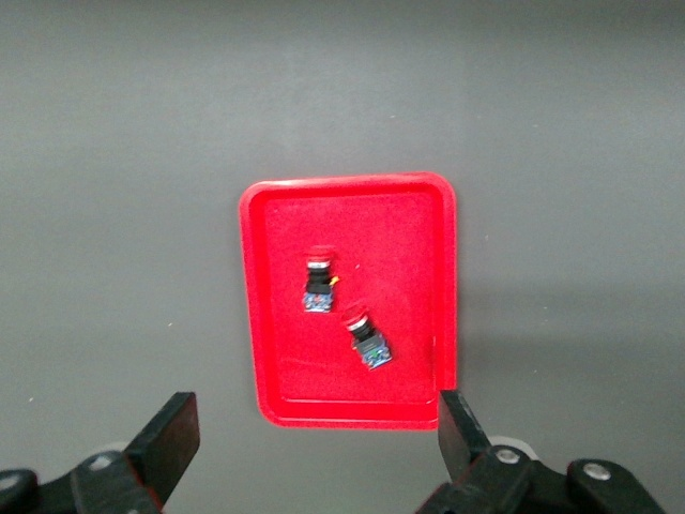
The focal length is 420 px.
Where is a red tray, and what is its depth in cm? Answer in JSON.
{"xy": [389, 225], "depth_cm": 52.9}
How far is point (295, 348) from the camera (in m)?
0.576
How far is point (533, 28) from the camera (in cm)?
47.0
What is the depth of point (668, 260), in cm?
49.7
